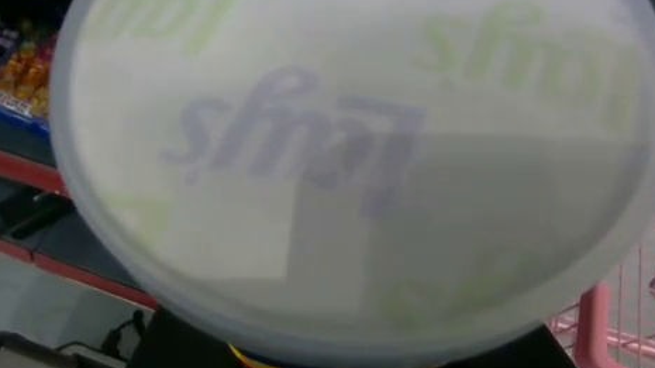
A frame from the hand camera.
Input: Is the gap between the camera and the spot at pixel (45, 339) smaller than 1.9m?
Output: yep
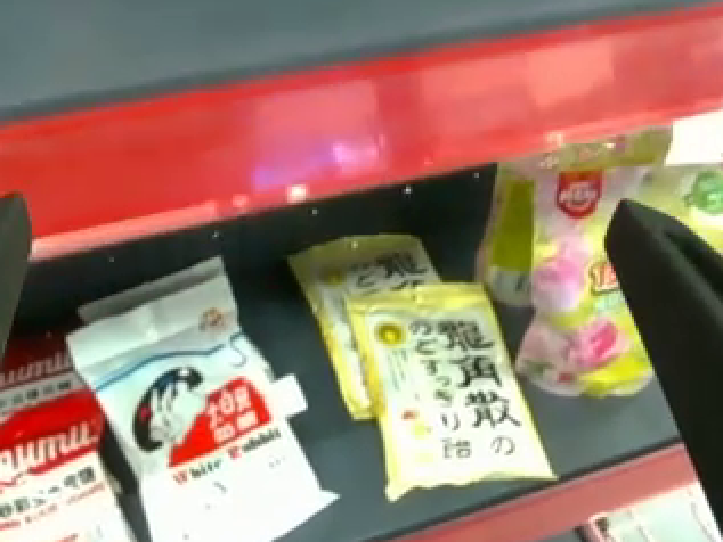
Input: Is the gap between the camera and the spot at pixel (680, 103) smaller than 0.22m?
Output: nope
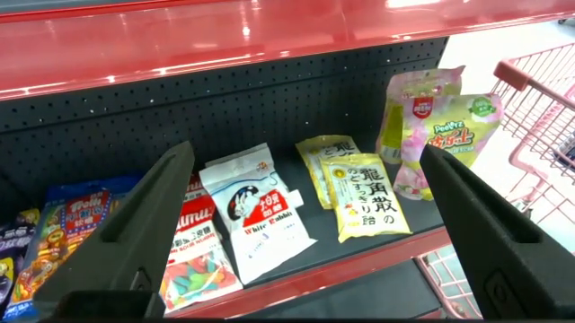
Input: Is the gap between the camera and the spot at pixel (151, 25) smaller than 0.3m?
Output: yep
